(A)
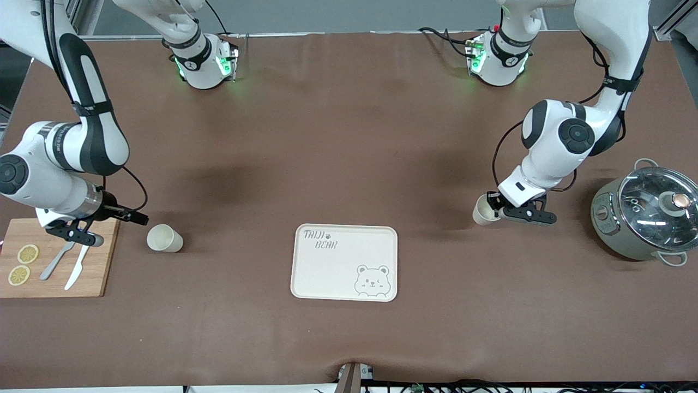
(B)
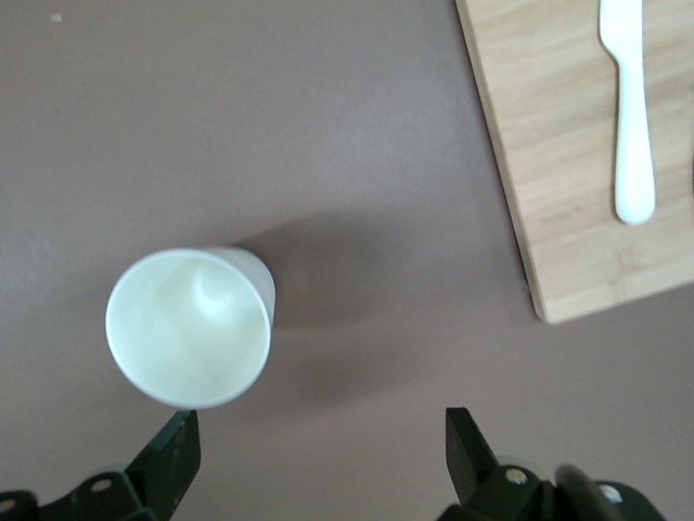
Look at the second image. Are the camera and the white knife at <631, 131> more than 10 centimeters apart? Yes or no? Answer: yes
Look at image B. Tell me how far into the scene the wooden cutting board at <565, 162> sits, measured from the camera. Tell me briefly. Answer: Around 24.7 centimeters.
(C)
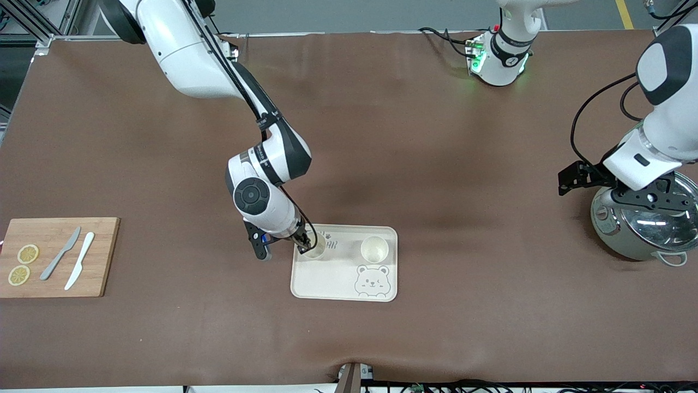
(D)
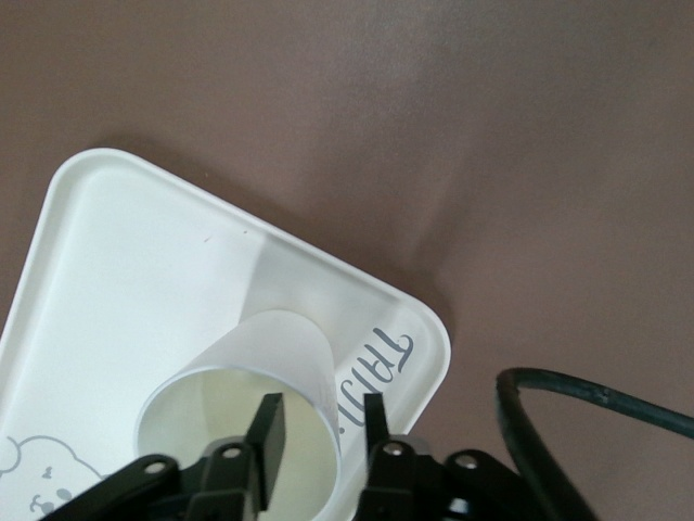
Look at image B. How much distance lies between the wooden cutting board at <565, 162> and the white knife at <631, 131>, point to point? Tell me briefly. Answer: approx 4.0 centimeters
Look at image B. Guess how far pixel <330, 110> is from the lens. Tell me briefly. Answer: Approximately 25.5 centimeters.
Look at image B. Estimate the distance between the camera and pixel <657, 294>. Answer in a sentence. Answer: The depth is 27.8 centimeters.
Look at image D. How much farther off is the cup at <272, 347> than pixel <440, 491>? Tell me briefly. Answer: About 6.7 centimeters further away.
